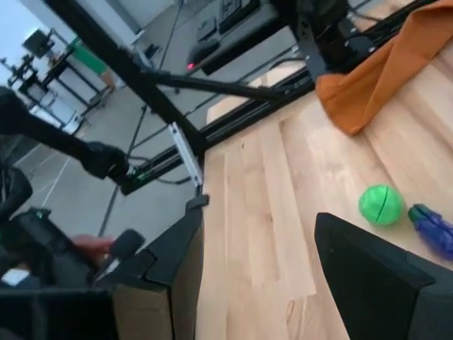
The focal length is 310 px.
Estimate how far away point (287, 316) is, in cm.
38.7
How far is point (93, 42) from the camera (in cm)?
56.9
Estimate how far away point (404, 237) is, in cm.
36.1
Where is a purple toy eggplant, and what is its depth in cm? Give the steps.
Pixel: (444, 237)
Endpoints: (429, 247), (446, 222)
Apparent size = sqrt((446 - 429)^2 + (247 - 222)^2) = 30 px
Physical size ≈ 3.1 cm
Depth = focal length * physical size / apparent size = 310 * 3.1 / 30 = 32.0 cm
